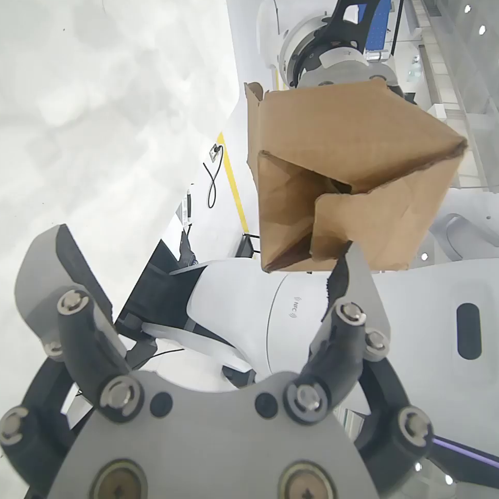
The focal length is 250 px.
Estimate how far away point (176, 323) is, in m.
0.633
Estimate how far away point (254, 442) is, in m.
0.050
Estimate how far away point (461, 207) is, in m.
0.412
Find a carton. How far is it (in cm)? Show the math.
Location: (355, 161)
Edge pixels: (253, 178), (456, 172)
Apparent span = √((456 − 253)² + (178 − 172)²) = 203 px
Physical span ≈ 8.4 cm
Depth = focal length × physical span ÷ apparent span = 250 × 8.4 ÷ 203 = 10.3 cm
